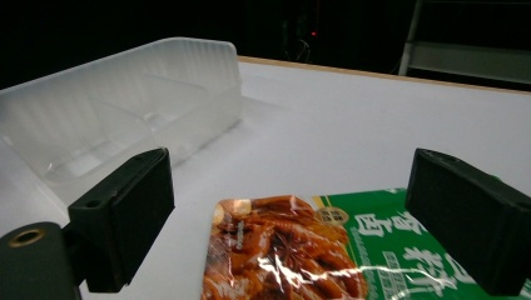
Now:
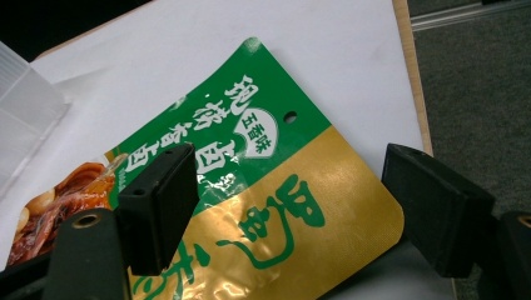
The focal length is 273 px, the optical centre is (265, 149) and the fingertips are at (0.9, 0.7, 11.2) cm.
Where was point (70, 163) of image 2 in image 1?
[255, 179]
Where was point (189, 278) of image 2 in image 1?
out of view
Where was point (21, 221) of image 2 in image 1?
[216, 216]
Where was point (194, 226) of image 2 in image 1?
out of view
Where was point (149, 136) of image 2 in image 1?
[372, 208]
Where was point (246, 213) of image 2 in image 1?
out of view
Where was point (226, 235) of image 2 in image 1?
out of view
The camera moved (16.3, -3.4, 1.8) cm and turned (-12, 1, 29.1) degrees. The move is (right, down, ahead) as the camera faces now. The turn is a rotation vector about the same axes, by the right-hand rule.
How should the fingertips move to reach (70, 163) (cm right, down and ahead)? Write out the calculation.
In image 1: (255, 179)
Lens distortion: small
Without the rotation = (255, 179) rotated by (12, -1, -29.1) degrees = (252, 126)
Parallax in x = 252 - 70 = 182 px
Pixels from centre = 252 - 265 = -13 px
Depth = (focal length × move right - pixels from centre × move ahead) / parallax = (273 × 16.3 - (-13) × 1.8) / 182 = (4449.9 - (-23.4)) / 182 = 4473.3 / 182 = 24.6 cm
Right of the camera = (x - centre x) × depth / focal length = (70 - 265) × 24.6 / 273 = -17.6 cm
Down from the camera = (y - centre y) × depth / focal length = (163 - 149) × 24.6 / 273 = 1.3 cm
From the fingertips = (right, down, depth) - fingertips = (-17.6, 1.3, 24.6) - (0.9, 0.7, 11.2) = (-18.5, 0.6, 13.4) cm
Would the fingertips close on that exact spot? no
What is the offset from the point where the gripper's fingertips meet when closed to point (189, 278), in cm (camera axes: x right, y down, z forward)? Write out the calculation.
In image 1: out of view, so can't triangulate
Depth by eye ≈ 12.4 cm
Right of the camera = (x - centre x) × depth / focal length = (189 - 265) × 12.4 / 273 = -3.5 cm
Down from the camera = (y - centre y) × depth / focal length = (278 - 149) × 12.4 / 273 = 5.9 cm
From the fingertips = (right, down, depth) - fingertips = (-3.5, 5.9, 12.4) - (0.9, 0.7, 11.2) = (-4.4, 5.2, 1.2) cm
Would the fingertips close on that exact spot? no
